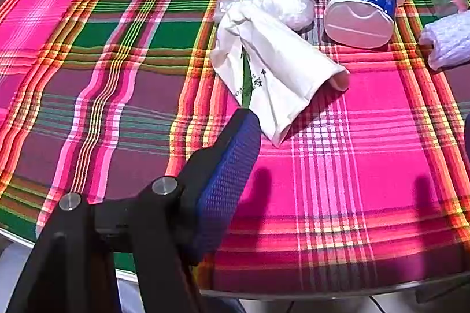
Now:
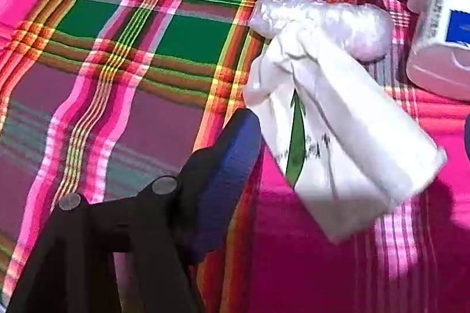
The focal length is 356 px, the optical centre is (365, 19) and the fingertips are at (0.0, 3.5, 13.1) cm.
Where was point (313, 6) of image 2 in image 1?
out of view
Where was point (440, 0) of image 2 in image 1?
out of view
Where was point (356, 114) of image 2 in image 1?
[277, 48]
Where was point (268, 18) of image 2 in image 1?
[225, 11]
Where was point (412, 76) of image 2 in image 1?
[330, 34]
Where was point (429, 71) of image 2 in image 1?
[339, 26]
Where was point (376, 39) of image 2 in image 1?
[300, 12]
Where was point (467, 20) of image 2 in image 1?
out of view
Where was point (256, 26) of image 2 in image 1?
[218, 18]
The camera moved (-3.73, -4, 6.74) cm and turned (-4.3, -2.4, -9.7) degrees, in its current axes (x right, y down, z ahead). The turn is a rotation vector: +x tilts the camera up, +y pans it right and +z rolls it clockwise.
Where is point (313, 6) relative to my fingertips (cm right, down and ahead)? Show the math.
Same point in image 1: out of view, so can't triangulate
Depth ≈ 18.3 cm
Right of the camera = (x - centre x) * depth / focal length = (313 - 365) * 18.3 / 356 = -2.7 cm
Down from the camera = (y - centre y) * depth / focal length = (6 - 19) * 18.3 / 356 = -0.7 cm
Offset = (right, down, depth) - fingertips = (-2.7, -0.7, 18.3) - (0.0, 3.5, 13.1) = (-2.7, -4.2, 5.2) cm
Between the fingers? no
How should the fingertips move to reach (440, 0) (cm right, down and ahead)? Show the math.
Same point in image 1: out of view, so can't triangulate
Depth ≈ 17.2 cm
Right of the camera = (x - centre x) * depth / focal length = (440 - 365) * 17.2 / 356 = 3.6 cm
Down from the camera = (y - centre y) * depth / focal length = (0 - 19) * 17.2 / 356 = -0.9 cm
Offset = (right, down, depth) - fingertips = (3.6, -0.9, 17.2) - (0.0, 3.5, 13.1) = (3.6, -4.4, 4.1) cm
Between the fingers? no
